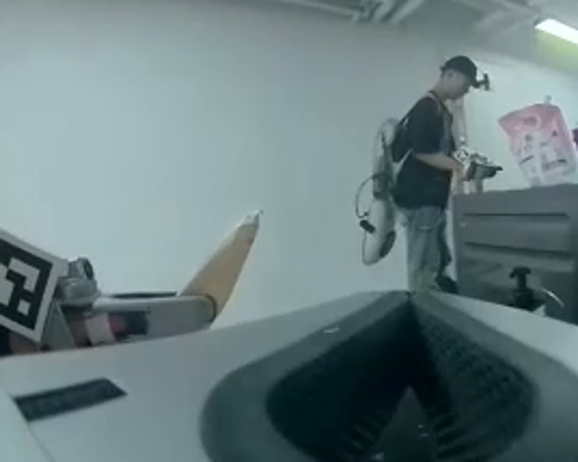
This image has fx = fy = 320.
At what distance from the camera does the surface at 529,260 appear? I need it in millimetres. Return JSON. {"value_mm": 708}
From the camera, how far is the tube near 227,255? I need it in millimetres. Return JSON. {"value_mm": 331}
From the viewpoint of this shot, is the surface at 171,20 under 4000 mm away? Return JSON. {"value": true}
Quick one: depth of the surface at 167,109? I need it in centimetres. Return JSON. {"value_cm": 213.5}
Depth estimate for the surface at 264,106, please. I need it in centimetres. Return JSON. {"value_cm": 220.2}
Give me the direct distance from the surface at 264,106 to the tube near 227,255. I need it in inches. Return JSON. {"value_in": 81.1}
